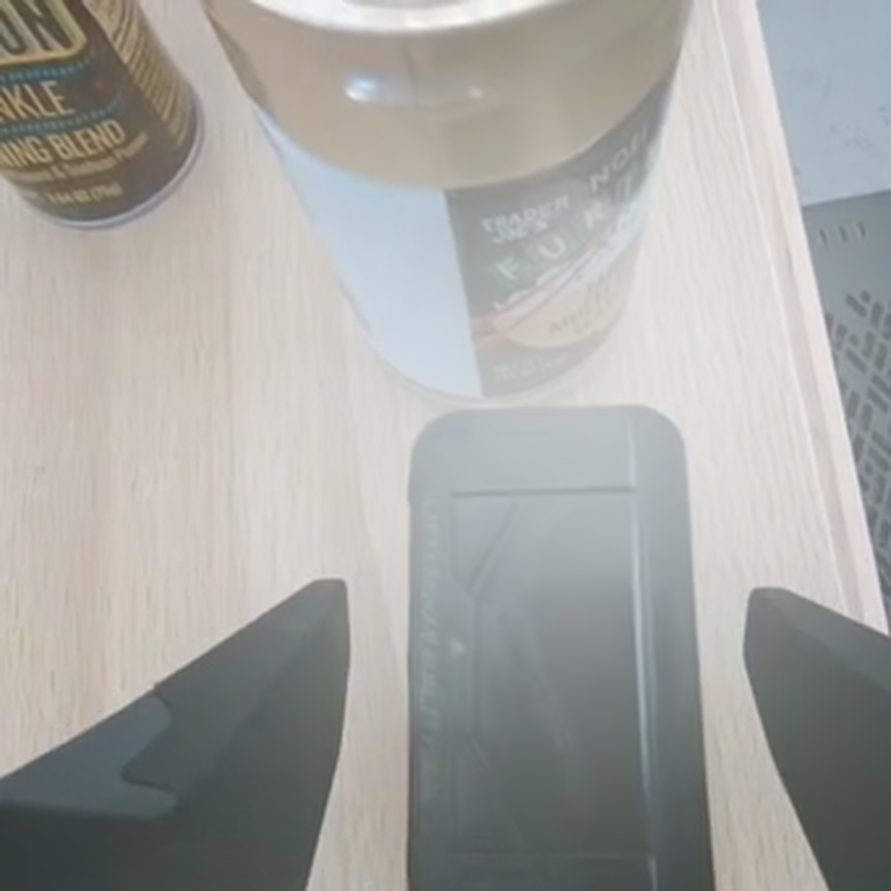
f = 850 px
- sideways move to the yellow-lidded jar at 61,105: 9.4cm left.
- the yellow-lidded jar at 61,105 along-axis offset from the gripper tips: 8.9cm.
